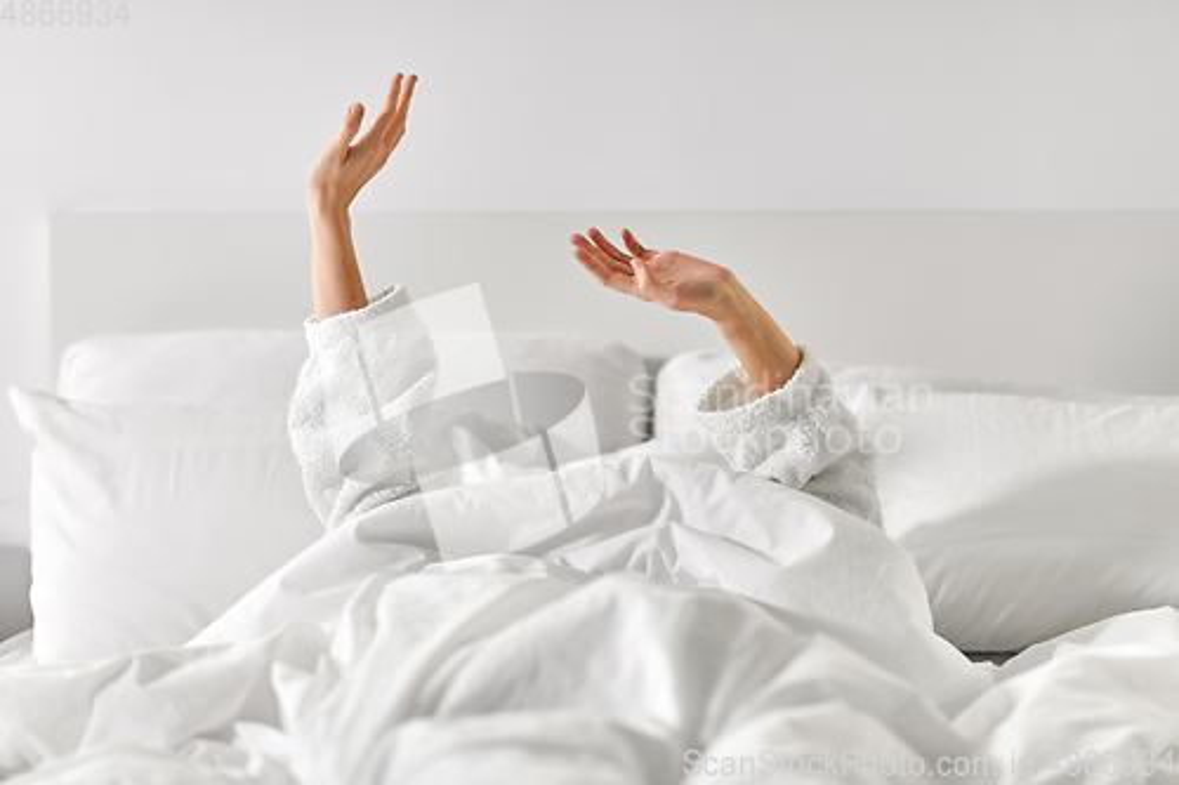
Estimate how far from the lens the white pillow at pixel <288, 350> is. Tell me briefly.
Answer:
Around 195 centimeters.
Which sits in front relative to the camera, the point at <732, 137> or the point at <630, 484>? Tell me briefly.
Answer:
Looks like the point at <630, 484>.
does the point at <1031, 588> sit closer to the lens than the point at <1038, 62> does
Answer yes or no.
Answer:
Yes.
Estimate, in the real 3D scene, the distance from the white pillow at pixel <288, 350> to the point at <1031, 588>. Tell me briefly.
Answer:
About 88 centimeters, straight-line.
